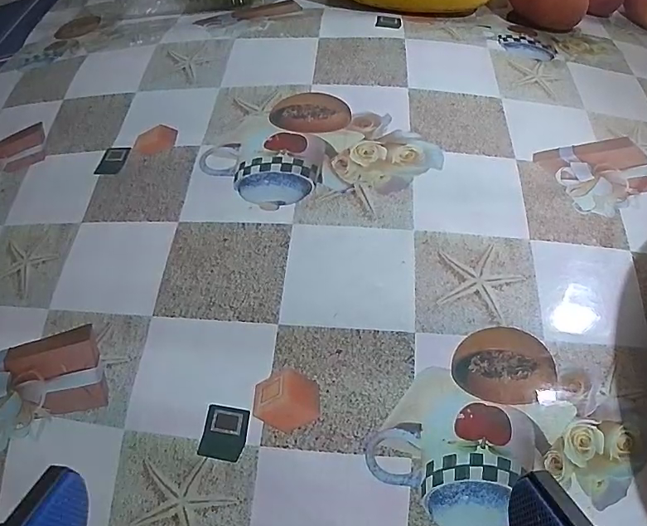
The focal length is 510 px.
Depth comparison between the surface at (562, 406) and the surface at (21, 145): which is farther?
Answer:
surface at (21, 145)
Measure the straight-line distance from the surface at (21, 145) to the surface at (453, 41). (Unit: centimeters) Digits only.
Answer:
34.8
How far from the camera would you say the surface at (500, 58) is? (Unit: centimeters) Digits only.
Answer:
36.0
